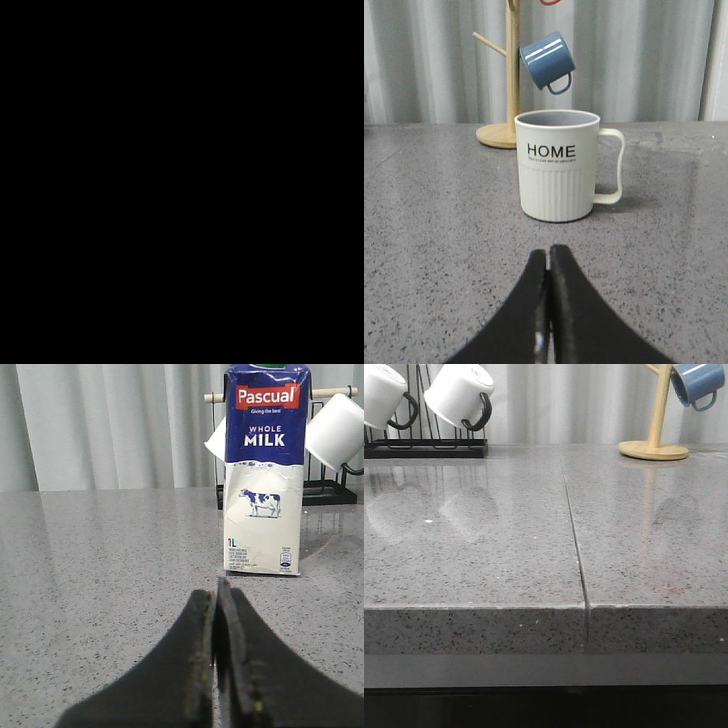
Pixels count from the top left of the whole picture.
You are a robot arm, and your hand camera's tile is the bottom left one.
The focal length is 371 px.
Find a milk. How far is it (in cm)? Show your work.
Location: (265, 471)
Edges: (225, 467), (302, 470)
Size in pixels = √((302 − 225)² + (470 − 467)²) = 77 px
True size ≈ 6.9 cm
Distance = focal length × true size ÷ size in pixels = 371 × 6.9 ÷ 77 = 33.2 cm
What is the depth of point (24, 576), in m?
0.400
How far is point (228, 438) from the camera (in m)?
0.334
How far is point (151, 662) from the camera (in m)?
0.075
